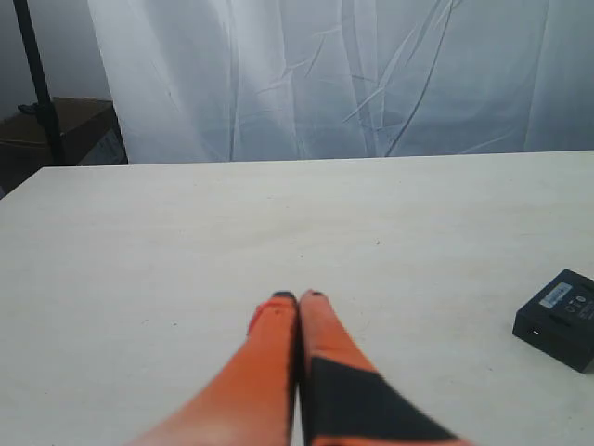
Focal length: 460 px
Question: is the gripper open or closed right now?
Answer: it looks closed

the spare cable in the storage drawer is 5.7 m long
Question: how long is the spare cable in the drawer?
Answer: 5.7 m

Question: Is the dark pole @ x=36, y=78 at a shallower depth than the spot at x=535, y=206? (yes/no)
Answer: No

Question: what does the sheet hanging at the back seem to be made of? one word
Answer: plastic

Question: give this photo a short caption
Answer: gripper over a mostly bare table

